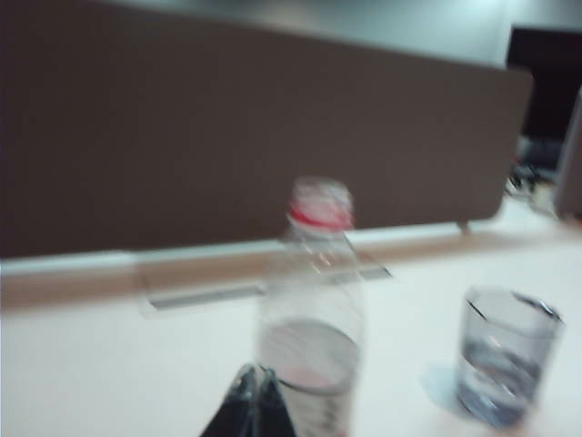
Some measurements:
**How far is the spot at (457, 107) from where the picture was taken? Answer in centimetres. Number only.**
78.0

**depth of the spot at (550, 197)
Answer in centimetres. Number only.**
112.6

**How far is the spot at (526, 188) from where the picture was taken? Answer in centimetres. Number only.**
134.3

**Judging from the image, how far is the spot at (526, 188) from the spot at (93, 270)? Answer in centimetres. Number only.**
128.8

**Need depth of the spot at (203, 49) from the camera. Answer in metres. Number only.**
0.548

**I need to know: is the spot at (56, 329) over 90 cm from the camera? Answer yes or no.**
No.

